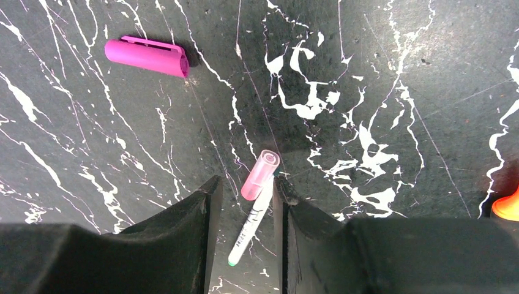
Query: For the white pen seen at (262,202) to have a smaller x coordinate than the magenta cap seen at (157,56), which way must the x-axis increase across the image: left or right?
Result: left
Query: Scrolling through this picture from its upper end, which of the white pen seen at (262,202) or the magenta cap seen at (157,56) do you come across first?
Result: the magenta cap
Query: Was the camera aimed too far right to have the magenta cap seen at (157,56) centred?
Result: yes
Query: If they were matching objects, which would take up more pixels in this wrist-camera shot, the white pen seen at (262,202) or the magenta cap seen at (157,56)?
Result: the magenta cap
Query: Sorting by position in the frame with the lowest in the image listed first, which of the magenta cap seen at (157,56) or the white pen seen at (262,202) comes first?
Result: the white pen
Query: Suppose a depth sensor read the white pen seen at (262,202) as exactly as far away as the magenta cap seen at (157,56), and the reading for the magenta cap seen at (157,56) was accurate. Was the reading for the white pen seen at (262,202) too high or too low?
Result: too low
